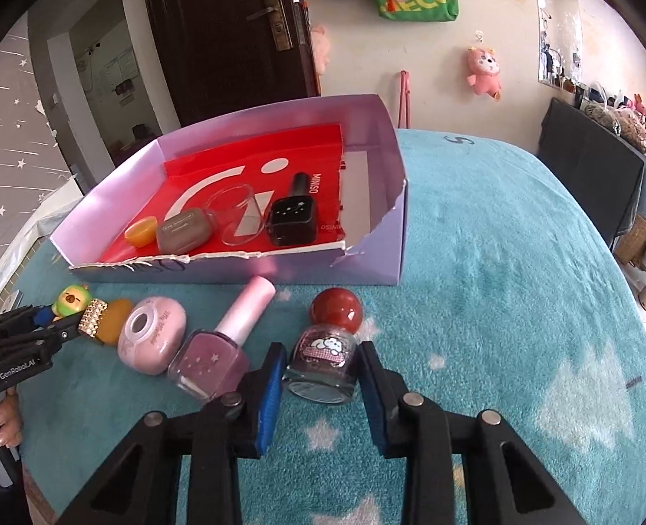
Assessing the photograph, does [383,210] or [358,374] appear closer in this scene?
[358,374]

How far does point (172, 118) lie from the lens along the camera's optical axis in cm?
116.7

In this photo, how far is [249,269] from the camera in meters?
0.144

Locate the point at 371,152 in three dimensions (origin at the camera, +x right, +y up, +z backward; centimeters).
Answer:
(5.6, 12.7, -28.4)

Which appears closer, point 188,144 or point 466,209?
point 466,209

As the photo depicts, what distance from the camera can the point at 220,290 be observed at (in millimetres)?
167

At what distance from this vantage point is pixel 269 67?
2.486 ft

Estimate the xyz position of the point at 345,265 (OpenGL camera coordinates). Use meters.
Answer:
(0.012, -0.001, -0.134)

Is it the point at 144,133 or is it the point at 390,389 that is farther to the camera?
the point at 144,133

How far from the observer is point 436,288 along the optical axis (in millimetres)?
145

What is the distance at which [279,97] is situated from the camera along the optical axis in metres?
0.844

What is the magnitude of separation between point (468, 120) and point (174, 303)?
1345 mm

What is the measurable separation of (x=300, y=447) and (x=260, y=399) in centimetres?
4.7

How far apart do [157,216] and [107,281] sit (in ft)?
0.329

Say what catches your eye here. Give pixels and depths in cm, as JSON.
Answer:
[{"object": "red-capped bottle", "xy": [326, 350], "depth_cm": 9.9}]

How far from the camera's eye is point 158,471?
0.040m

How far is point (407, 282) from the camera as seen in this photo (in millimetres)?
151

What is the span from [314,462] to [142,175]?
0.374 meters
